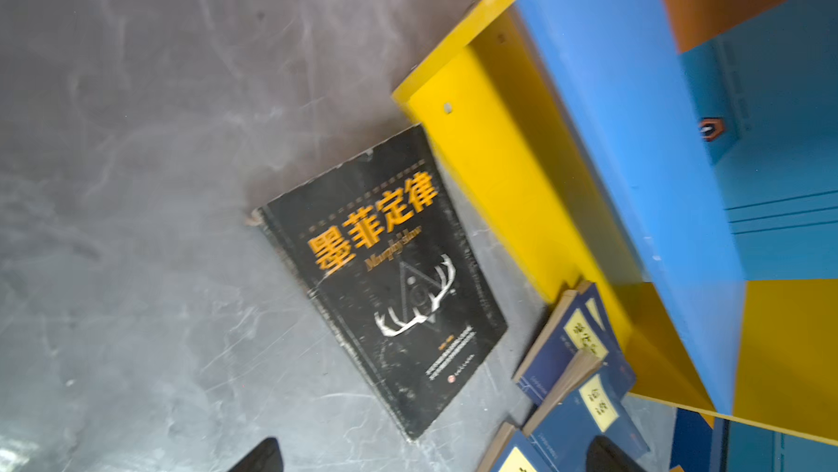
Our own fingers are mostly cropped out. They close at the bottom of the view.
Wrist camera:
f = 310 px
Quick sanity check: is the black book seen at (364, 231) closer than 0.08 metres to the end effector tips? no
